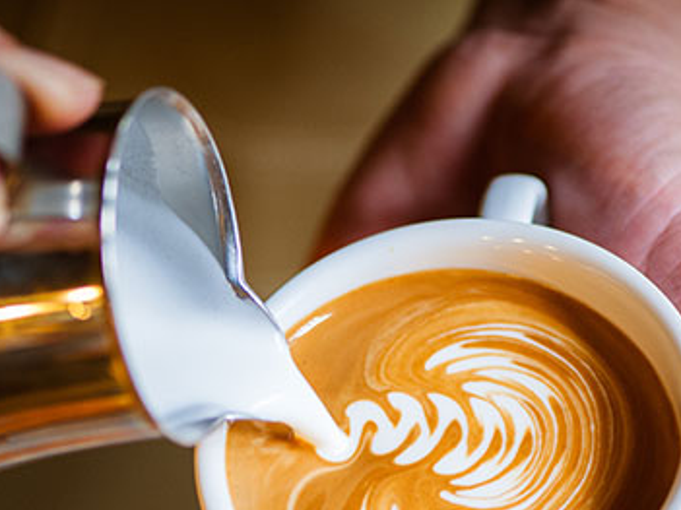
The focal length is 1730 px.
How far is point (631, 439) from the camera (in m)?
0.339
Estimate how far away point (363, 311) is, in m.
0.376
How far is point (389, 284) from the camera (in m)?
0.378
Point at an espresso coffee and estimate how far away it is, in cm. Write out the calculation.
Position in the image: (456, 452)
Edge pixels: (235, 507), (666, 398)
Apparent size = sqrt((666 - 235)^2 + (507 - 398)^2) = 445 px
Actual size: about 8.9 cm
Distance = focal length * actual size / apparent size = 1730 * 8.9 / 445 = 34.6 cm
